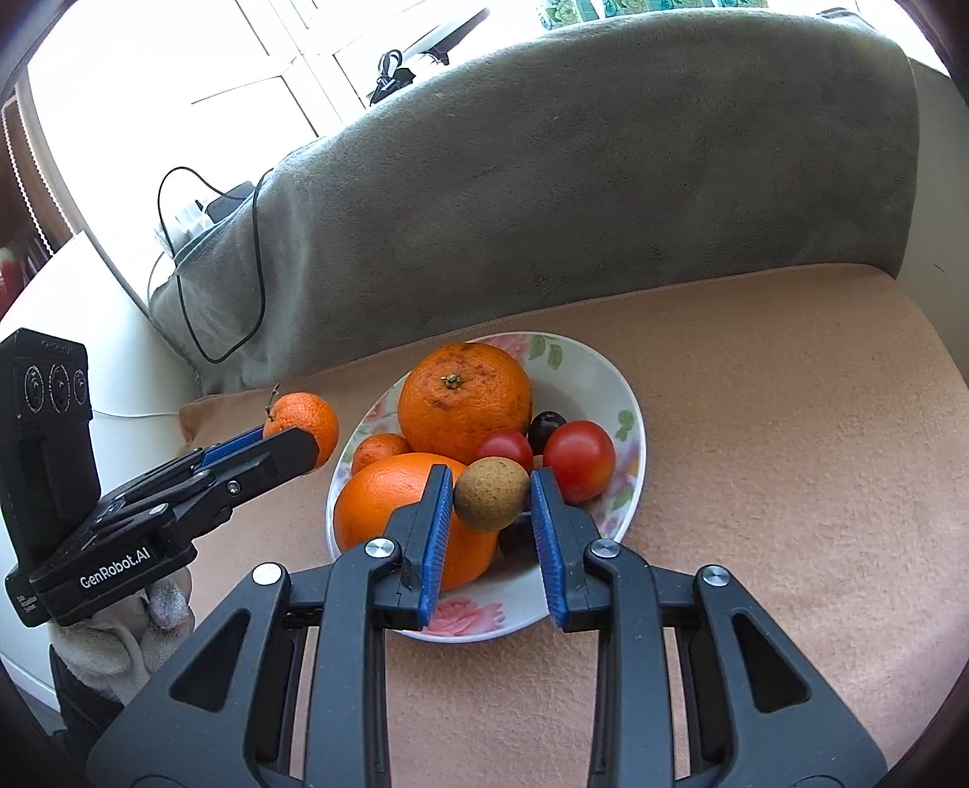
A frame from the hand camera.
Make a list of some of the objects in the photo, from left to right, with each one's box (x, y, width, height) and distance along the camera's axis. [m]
- gray blanket: [150, 10, 768, 383], 0.171 m
- white floral plate: [326, 332, 320, 311], 0.202 m
- large orange: [334, 453, 164, 137], 0.139 m
- black cable: [370, 49, 34, 57], 0.232 m
- large orange: [398, 342, 134, 122], 0.175 m
- red cherry tomato: [477, 429, 57, 44], 0.157 m
- dark purple grape: [498, 512, 40, 51], 0.147 m
- dark purple grape: [527, 410, 39, 45], 0.182 m
- red cherry tomato: [543, 420, 72, 84], 0.141 m

